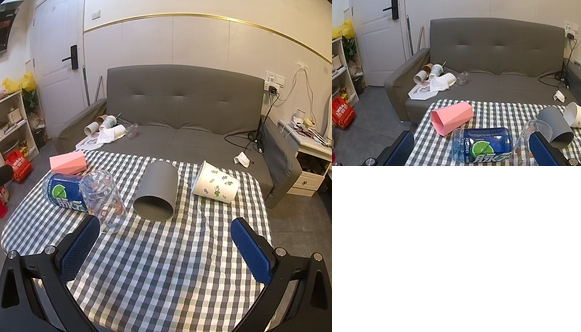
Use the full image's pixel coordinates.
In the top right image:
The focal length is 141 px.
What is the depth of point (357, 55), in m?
1.366
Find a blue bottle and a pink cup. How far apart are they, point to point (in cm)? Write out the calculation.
Blue bottle: pixel (482, 145), depth: about 23.9 cm
Pink cup: pixel (451, 117), depth: about 31.4 cm
Difference across the image: about 7.4 cm
Depth difference = 31.4 - 23.9 = 7.5 cm
Total distance = sqrt(difference across the image^2 + depth difference^2) = sqrt(7.4^2 + 7.5^2) = 10.5 cm
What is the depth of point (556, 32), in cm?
93.3
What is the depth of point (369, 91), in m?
1.511
